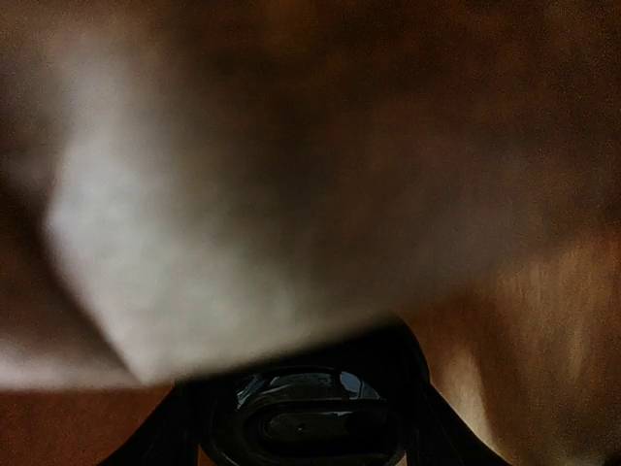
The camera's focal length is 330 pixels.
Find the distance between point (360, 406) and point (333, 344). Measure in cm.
2.1 centimeters
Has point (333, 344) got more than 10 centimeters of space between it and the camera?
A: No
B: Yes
A: No
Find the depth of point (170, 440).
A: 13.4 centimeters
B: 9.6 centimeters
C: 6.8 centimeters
C: 6.8 centimeters
